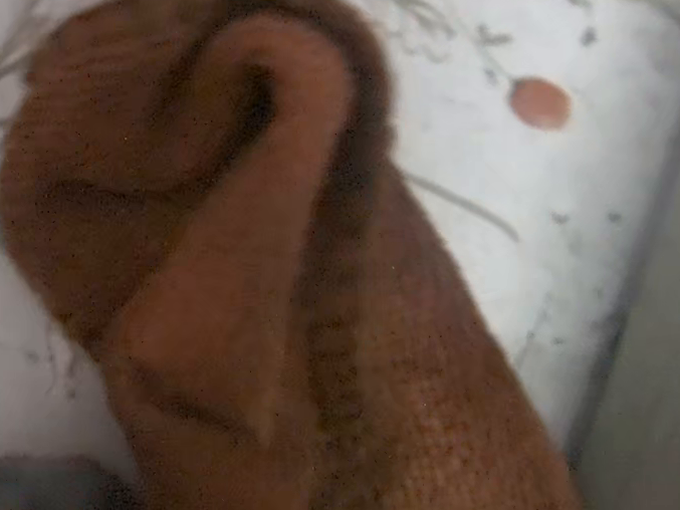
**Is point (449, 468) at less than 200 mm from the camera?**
Yep.

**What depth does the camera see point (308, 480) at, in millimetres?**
94

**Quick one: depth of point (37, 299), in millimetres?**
86

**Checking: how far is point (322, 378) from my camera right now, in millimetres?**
94

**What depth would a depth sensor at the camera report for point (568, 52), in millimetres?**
95

